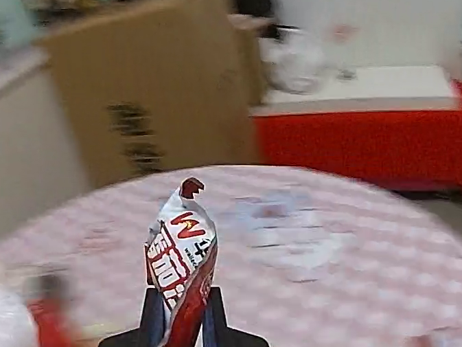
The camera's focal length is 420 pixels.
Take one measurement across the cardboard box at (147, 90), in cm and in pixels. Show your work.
True size ≈ 52.7 cm
Edge pixels: (64, 108), (245, 70)
Size in the image = √((245 − 64)² + (108 − 70)²) = 185 px
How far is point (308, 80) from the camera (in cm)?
136.0
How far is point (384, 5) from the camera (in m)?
1.286
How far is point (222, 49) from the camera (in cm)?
107.4
